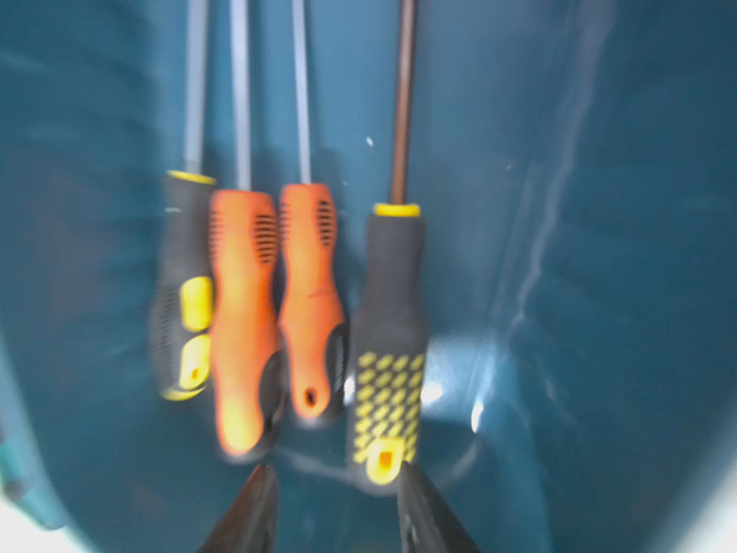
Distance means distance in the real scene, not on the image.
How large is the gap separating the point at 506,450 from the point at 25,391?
16.2cm

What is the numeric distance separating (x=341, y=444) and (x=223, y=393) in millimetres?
63

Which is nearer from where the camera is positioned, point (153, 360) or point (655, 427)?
point (655, 427)

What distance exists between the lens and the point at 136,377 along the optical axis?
112 millimetres

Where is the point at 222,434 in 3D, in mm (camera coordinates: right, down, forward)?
(-59, 59, 117)

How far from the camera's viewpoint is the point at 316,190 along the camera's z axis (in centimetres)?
11.1

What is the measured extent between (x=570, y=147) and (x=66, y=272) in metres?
0.16

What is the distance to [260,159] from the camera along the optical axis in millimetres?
117

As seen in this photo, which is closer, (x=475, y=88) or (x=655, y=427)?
(x=655, y=427)

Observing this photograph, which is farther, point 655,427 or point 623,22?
point 623,22

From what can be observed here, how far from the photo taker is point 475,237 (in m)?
0.12

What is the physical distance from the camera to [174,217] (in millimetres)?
110

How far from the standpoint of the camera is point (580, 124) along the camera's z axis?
102 mm

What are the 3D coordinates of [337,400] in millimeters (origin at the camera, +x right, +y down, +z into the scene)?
(-12, 44, 115)

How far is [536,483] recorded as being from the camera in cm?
10.3

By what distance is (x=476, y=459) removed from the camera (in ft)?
0.44

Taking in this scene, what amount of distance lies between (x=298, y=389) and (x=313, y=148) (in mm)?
83

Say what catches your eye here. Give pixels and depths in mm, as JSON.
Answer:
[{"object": "black-and-yellow screwdriver", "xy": [389, 335], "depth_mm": 104}]
